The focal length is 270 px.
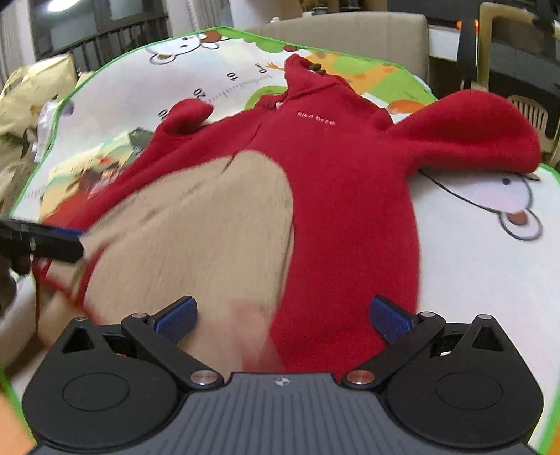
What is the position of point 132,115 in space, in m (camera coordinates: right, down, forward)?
(-0.349, -0.269, 0.522)

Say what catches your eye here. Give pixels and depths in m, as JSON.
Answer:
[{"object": "cartoon-print play mat", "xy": [475, 273], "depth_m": 0.152}]

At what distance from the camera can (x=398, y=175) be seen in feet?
0.687

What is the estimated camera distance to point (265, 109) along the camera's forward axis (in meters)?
0.354

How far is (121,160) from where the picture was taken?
412mm

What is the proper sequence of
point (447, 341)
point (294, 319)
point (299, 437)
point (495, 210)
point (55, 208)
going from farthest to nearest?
point (55, 208), point (495, 210), point (294, 319), point (447, 341), point (299, 437)

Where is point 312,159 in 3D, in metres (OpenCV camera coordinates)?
(0.030, -0.062, 0.236)

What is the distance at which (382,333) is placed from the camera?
11.2 cm

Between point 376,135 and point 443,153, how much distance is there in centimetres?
7.7

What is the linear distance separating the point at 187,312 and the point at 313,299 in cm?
6.8

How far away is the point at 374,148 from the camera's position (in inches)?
9.25

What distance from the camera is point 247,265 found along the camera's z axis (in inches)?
6.44

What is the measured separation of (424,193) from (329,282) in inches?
6.01

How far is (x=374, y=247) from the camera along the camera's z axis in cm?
16.4

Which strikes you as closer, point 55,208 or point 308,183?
point 308,183

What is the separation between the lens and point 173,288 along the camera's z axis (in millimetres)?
156

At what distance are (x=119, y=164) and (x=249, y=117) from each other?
252 mm

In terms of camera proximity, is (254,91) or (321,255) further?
(254,91)
